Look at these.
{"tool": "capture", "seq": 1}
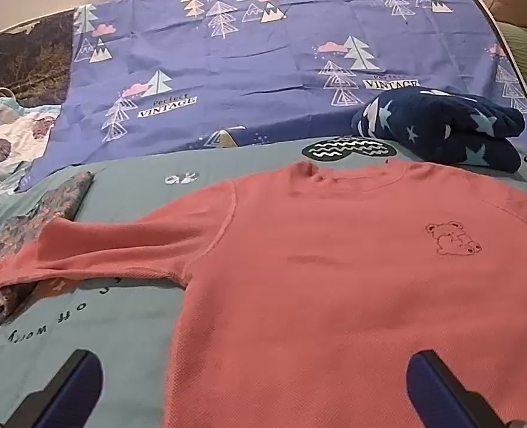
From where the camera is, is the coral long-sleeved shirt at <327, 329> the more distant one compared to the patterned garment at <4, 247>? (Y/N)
N

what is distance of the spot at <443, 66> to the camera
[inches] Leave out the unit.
36.9

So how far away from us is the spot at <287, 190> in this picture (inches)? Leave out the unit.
16.2

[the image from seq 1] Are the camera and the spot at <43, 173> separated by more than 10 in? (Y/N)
Y

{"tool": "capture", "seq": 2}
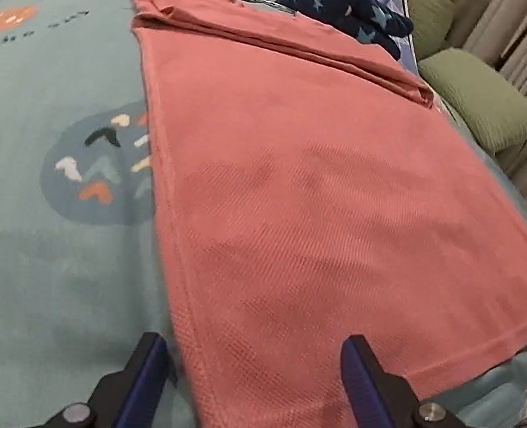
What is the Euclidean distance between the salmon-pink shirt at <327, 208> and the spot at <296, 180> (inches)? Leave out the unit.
0.8

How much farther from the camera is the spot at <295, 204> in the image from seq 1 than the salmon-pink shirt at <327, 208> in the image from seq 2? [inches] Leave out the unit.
8.2

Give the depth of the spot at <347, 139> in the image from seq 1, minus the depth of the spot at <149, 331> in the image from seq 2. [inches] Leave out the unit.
18.9

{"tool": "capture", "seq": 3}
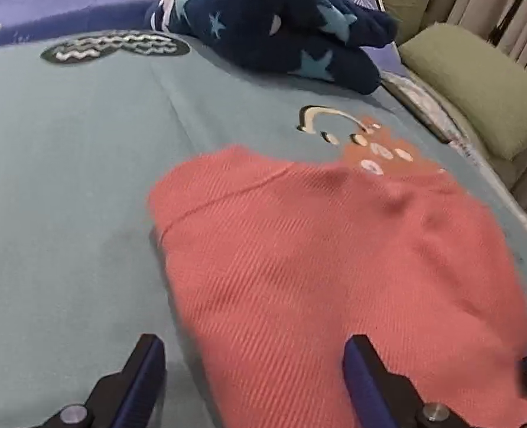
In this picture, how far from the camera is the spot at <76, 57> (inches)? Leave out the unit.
10.6

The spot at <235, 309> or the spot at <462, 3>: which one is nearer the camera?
spot at <235, 309>

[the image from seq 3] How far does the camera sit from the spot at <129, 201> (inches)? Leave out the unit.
6.4

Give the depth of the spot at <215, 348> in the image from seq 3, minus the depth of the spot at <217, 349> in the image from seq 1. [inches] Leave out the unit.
-4.9

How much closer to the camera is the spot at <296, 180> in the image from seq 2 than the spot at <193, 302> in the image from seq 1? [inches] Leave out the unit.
3.1

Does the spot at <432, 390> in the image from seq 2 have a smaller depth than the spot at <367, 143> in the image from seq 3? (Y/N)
Y

